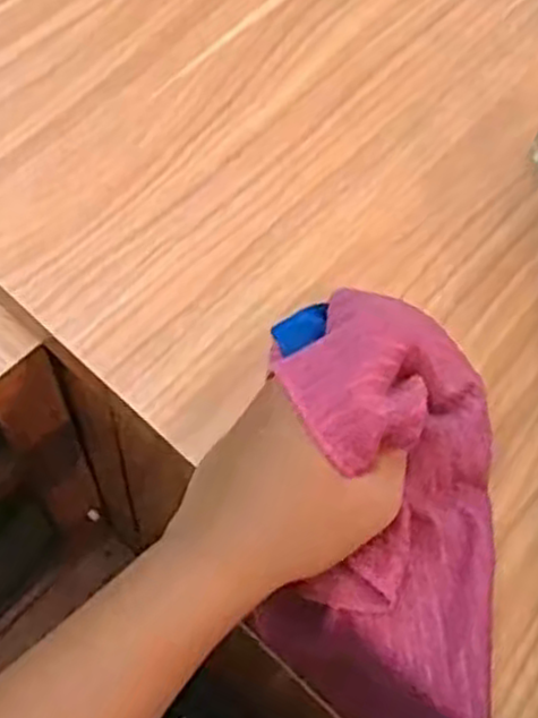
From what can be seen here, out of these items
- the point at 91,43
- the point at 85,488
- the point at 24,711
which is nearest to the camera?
the point at 24,711

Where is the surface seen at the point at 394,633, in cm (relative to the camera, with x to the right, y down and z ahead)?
(5.8, 12.7, 39.5)

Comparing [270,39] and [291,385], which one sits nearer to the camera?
[291,385]

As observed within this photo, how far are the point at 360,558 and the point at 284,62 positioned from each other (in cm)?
31.8

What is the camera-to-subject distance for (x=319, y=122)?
0.52 m

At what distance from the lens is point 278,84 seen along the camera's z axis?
0.53m

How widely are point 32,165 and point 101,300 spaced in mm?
98

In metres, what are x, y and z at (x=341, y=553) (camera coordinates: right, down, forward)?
(0.032, 0.084, 0.370)

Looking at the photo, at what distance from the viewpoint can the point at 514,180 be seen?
513mm

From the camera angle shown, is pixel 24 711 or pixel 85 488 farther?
pixel 85 488

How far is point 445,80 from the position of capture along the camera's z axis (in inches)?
21.40

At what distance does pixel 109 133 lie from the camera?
1.642 ft

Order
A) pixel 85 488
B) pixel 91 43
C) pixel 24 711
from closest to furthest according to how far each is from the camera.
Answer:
pixel 24 711 → pixel 91 43 → pixel 85 488

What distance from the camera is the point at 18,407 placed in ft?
1.69

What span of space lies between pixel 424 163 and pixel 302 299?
12.4 cm

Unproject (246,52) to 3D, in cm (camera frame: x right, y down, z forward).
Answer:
(-1.4, -19.7, 53.8)

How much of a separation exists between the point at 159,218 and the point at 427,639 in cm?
26.4

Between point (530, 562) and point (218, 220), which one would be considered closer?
point (530, 562)

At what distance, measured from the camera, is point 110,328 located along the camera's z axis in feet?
1.48

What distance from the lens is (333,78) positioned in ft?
1.75

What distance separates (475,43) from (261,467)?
353mm

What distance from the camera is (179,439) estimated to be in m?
0.43

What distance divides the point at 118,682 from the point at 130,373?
162 mm
